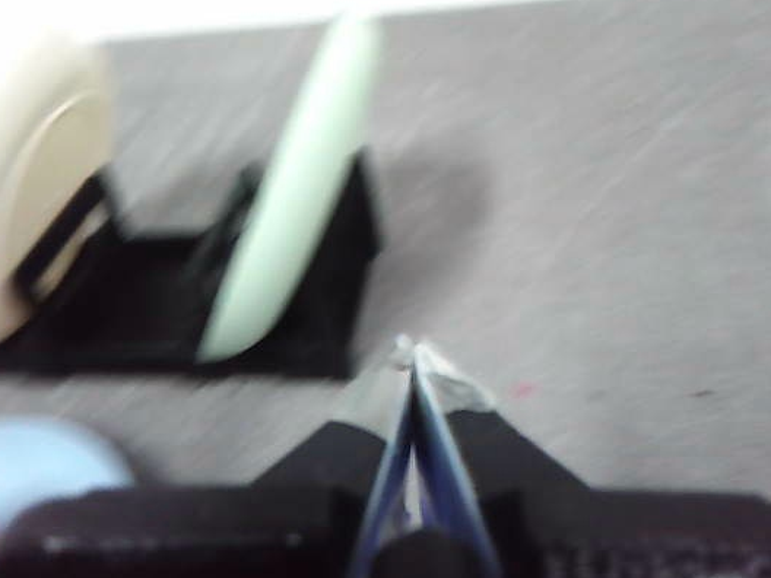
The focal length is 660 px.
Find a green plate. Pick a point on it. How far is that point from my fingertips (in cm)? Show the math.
Where the fingertips would meet: pixel (414, 359), depth ~ 13.4 cm
Green plate: pixel (294, 191), depth ~ 26.3 cm
Ahead = object depth - fingertip depth = 26.3 - 13.4 = 12.9 cm
Right of the fingertips ~ -4.8 cm
Down from the fingertips ~ -4.2 cm
Distance = sqrt(ahead**2 + right**2 + down**2) = sqrt(12.9**2 + (-4.8)**2 + (-4.2)**2) = 14.4 cm
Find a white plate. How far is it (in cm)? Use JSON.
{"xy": [9, 191], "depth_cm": 32.1}
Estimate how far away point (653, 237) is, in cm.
42.2
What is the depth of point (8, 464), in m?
0.339
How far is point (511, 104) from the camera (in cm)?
57.1
